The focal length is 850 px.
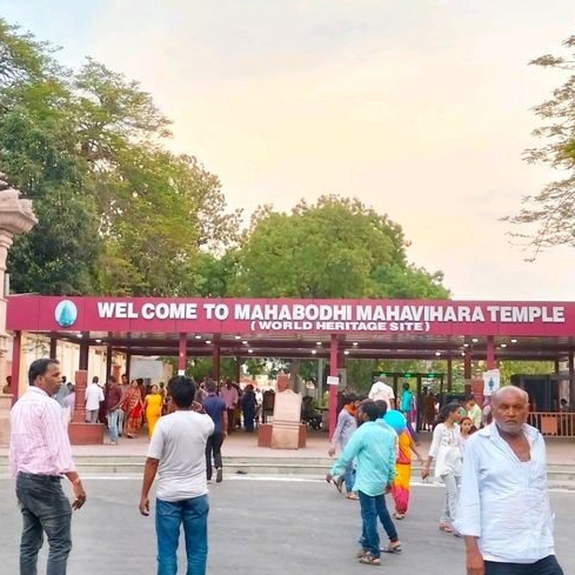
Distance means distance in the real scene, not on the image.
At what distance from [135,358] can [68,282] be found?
306 inches

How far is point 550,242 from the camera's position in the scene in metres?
29.4

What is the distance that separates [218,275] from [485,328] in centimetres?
2398

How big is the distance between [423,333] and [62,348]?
2336 centimetres

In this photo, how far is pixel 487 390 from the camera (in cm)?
1937

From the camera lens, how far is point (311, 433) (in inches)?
1158

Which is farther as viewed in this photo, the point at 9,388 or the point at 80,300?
the point at 9,388

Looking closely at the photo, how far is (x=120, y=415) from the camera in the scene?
23.0m

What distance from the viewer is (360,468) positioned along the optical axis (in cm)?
853

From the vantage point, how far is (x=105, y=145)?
4232 centimetres

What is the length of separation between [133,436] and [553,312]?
12.4 meters

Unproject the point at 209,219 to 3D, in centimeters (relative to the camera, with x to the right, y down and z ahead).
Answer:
(-469, -412, 5147)

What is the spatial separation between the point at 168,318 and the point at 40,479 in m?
17.7

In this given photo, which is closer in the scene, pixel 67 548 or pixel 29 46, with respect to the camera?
pixel 67 548

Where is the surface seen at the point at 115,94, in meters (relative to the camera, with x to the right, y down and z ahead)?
(-8.56, -9.62, 42.60)

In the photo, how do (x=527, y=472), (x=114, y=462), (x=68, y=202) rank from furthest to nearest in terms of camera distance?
1. (x=68, y=202)
2. (x=114, y=462)
3. (x=527, y=472)

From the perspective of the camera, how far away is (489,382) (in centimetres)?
1940

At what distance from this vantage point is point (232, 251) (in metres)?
46.2

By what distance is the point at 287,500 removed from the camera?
41.8ft

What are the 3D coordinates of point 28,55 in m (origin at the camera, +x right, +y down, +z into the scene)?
(-11.76, -10.53, 38.92)

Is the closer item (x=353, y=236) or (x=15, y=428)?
(x=15, y=428)

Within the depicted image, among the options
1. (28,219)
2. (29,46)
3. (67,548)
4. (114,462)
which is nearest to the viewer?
(67,548)

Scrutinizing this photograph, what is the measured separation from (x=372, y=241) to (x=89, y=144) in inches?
598
